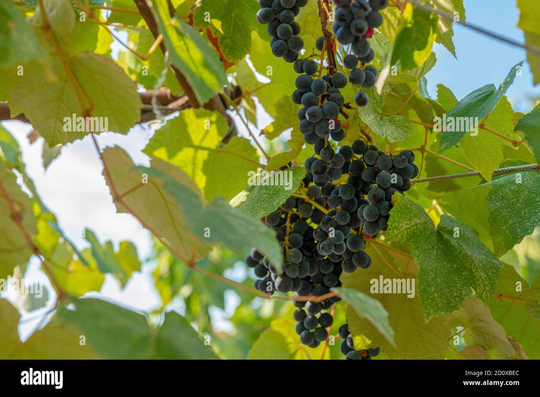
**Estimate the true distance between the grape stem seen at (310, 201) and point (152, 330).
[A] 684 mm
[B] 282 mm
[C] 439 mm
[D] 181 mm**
[B] 282 mm

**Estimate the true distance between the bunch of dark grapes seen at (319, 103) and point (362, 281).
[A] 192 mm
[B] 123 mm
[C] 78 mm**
[A] 192 mm

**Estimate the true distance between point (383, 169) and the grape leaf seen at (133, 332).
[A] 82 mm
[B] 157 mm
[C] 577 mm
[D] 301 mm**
[D] 301 mm

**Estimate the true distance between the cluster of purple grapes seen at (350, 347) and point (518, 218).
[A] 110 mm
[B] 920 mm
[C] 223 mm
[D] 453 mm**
[C] 223 mm

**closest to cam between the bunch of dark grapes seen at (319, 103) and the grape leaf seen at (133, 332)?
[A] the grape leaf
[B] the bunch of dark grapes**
[A] the grape leaf

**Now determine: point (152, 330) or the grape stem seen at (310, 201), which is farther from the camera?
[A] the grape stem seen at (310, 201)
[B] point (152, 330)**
[A] the grape stem seen at (310, 201)

